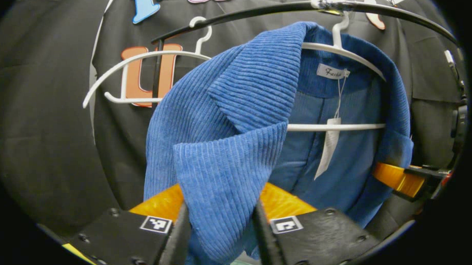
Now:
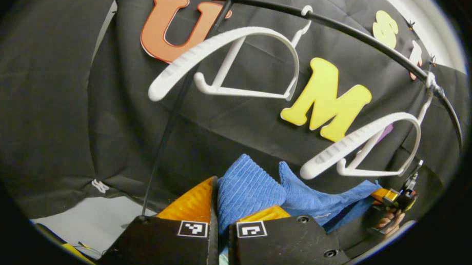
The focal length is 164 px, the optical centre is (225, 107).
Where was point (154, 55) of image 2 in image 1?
[137, 104]
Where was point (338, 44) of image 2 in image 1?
hidden
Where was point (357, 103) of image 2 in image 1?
hidden
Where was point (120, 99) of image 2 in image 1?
[125, 147]
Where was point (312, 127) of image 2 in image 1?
hidden
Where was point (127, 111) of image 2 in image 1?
[134, 156]
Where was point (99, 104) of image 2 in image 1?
[111, 155]
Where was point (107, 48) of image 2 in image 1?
[102, 107]
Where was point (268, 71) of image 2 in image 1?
hidden
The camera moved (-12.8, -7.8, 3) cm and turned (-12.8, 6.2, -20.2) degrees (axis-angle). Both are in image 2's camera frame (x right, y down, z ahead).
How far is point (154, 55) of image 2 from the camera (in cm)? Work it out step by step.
Same point in image 1: (137, 104)
Lens distortion: too large to triangulate
Depth ≈ 52.7 cm
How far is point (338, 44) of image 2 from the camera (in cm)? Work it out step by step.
Same point in image 1: hidden, so can't triangulate
Depth ≈ 45.8 cm
